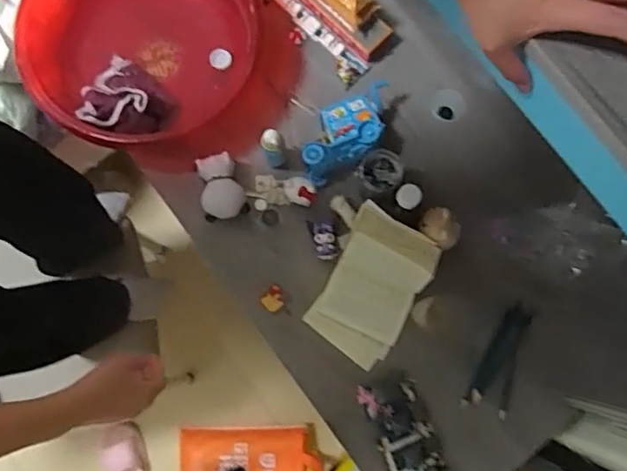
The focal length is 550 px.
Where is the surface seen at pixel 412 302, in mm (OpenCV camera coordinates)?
(150, 101, 830)

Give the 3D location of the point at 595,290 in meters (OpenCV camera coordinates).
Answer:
(0.403, 0.078, 0.771)

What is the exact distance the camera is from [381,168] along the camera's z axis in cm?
83.6

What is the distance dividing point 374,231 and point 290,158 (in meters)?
0.201

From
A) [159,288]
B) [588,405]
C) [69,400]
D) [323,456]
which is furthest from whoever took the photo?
[323,456]

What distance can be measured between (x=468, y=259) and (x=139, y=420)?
103.9 cm

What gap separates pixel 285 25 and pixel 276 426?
102.4 centimetres

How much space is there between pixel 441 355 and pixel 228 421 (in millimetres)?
840

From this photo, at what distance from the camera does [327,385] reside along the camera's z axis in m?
0.836

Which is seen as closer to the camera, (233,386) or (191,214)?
(191,214)

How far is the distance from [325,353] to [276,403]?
2.370 ft

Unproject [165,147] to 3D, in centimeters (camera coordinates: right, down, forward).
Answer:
(-23.3, -14.0, 88.9)

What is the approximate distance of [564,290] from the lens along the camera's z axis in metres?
0.808

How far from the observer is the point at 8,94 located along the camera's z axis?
1095 millimetres

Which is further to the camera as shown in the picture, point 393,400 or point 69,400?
point 393,400

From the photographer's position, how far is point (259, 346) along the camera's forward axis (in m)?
1.541

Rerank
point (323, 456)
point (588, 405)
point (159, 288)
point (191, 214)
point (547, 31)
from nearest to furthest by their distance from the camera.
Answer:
point (547, 31) → point (588, 405) → point (191, 214) → point (159, 288) → point (323, 456)

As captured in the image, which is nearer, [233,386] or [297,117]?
[297,117]

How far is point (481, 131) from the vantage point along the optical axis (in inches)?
34.59

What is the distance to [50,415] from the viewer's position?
0.481m

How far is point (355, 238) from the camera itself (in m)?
0.797

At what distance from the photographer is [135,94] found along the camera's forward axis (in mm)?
843

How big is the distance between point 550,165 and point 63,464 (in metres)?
1.402
